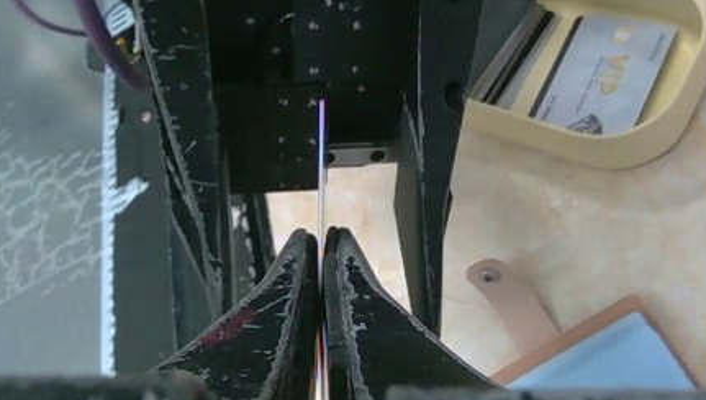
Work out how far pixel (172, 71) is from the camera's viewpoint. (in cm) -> 20.9 centimetres
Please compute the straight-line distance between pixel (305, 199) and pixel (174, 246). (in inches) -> 4.2 inches
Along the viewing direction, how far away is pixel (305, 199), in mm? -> 475 millimetres
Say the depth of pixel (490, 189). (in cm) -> 41.3 centimetres
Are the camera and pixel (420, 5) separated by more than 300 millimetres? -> no
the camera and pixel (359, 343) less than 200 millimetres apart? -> yes
